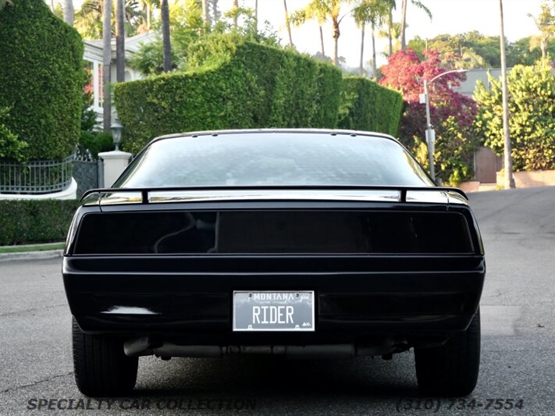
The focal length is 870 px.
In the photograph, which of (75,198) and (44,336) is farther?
(75,198)

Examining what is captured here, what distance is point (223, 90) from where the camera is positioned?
23.6 metres

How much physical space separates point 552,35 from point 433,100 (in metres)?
26.7

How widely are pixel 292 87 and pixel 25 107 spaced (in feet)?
33.7

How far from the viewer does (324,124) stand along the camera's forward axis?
3068cm

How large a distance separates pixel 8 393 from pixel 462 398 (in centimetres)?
245

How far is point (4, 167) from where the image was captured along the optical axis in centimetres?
1954

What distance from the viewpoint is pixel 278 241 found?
153 inches

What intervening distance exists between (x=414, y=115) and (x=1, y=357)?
44.6 meters

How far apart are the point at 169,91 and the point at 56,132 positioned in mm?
4024

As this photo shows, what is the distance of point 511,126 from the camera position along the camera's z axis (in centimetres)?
5148

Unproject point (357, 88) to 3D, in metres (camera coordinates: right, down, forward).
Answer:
(3.42, -5.14, 37.23)

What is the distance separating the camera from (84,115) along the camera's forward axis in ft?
103

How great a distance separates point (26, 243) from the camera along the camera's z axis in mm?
19404

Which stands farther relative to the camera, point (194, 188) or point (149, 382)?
point (149, 382)

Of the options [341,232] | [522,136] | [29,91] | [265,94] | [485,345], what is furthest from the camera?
[522,136]

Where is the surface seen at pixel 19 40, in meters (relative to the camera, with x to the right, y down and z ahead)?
(-5.71, -3.69, 19.12)

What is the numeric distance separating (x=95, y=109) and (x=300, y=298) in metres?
34.8

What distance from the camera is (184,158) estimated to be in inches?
193

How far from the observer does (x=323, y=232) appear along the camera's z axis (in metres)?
3.90

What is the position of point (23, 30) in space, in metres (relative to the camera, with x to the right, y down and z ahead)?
(-5.66, -3.97, 19.28)

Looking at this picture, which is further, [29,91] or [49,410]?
[29,91]

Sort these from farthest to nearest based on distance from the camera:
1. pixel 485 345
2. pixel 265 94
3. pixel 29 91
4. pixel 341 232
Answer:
1. pixel 265 94
2. pixel 29 91
3. pixel 485 345
4. pixel 341 232
